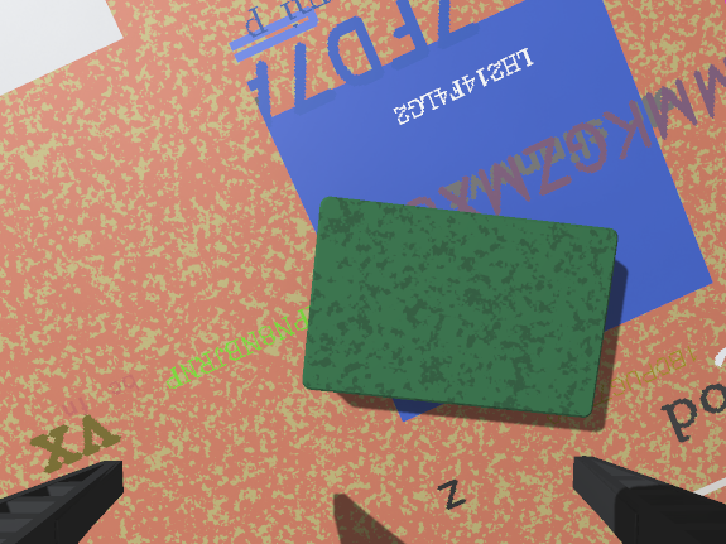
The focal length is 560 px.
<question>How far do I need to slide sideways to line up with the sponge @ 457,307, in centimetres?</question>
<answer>Just about 3.6 centimetres right.</answer>
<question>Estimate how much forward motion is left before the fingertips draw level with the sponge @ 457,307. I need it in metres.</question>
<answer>Around 0.059 metres to go.</answer>
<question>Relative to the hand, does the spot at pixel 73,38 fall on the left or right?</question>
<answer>Left, that's it.</answer>
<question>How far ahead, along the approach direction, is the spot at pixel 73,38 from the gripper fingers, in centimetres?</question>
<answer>8.7 centimetres.</answer>
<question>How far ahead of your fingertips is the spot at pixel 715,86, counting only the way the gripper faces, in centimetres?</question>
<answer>I'd say 8.6 centimetres.</answer>
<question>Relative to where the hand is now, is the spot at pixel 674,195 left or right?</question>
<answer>Looks like right.</answer>
